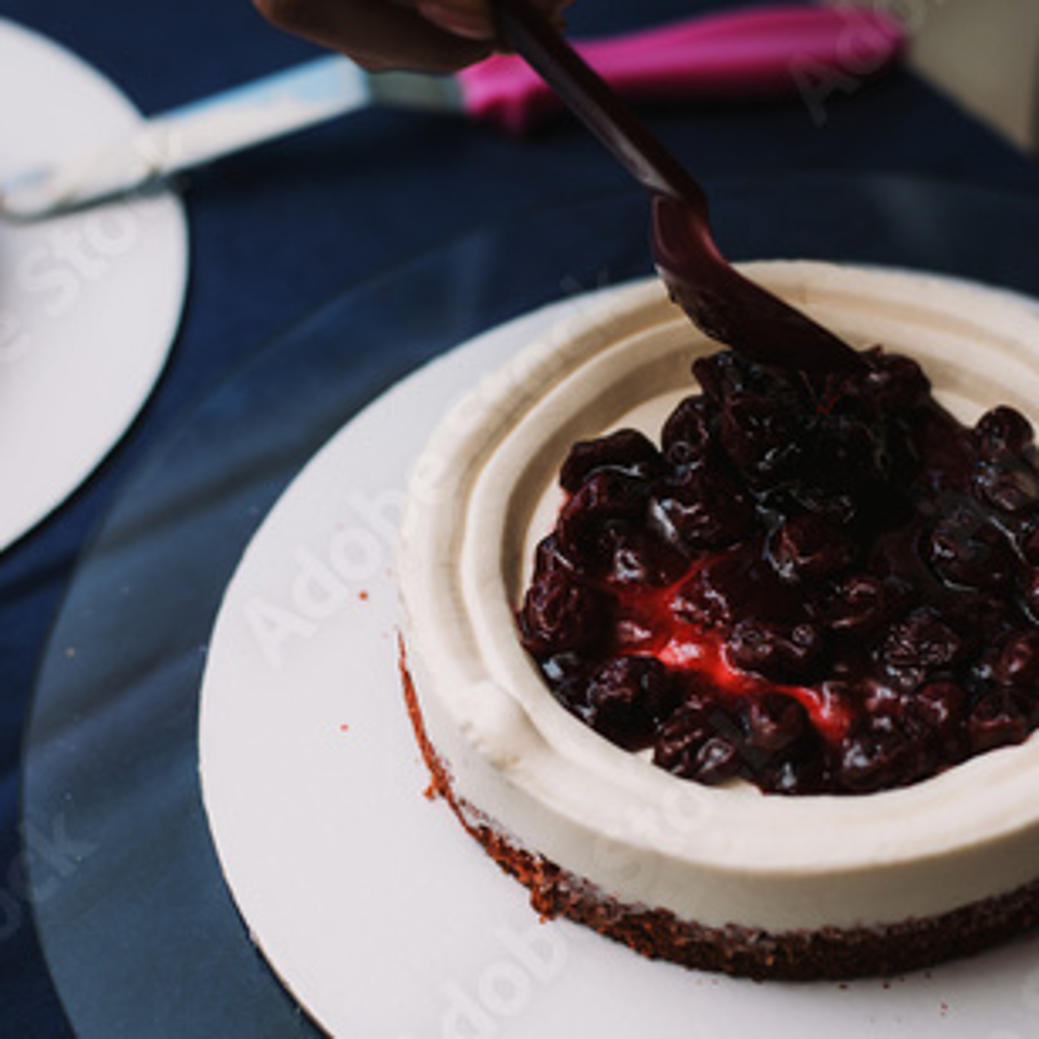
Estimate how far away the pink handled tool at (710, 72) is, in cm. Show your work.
Edges: (460, 94), (901, 29)
Real size across the line of sight ≈ 13.8 cm
Apparent size = √((901 - 460)² + (94 - 29)²) = 446 px
Focal length ≈ 2680 px
Depth = focal length × real size / apparent size = 2680 × 13.8 / 446 = 82.9 cm
